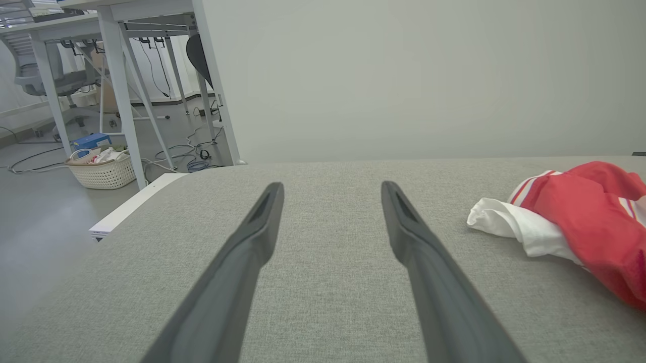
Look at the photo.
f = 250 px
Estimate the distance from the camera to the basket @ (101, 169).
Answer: 111.2 centimeters.
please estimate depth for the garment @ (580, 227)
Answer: 21.7 centimeters.
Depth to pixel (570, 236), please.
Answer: 21.8 centimeters.
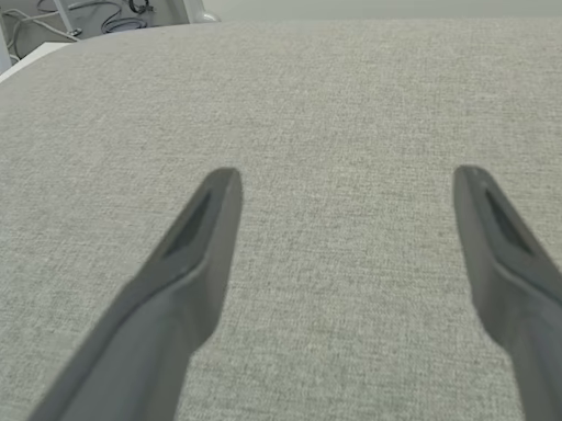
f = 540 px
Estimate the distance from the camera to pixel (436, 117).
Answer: 26.3 centimeters.
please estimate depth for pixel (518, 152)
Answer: 23.4 centimeters.
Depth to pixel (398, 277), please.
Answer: 20.1 centimeters.
